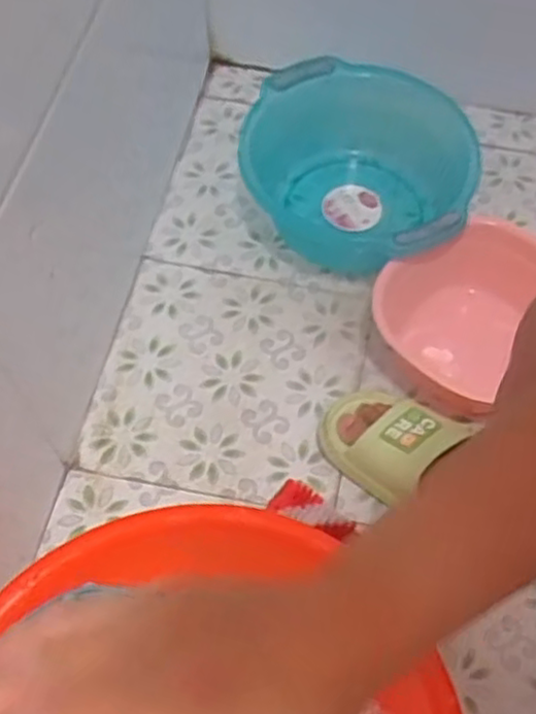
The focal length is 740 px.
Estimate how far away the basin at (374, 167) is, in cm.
94.4
